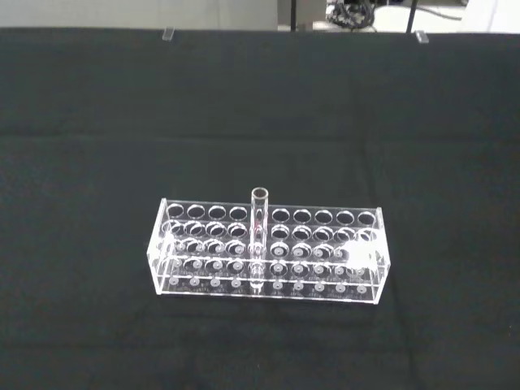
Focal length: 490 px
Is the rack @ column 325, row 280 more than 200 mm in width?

No.

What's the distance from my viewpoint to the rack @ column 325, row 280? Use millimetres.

544

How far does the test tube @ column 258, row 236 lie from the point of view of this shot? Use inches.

20.1

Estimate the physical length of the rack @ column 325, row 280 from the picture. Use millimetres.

250

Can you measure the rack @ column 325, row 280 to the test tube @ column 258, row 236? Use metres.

0.095

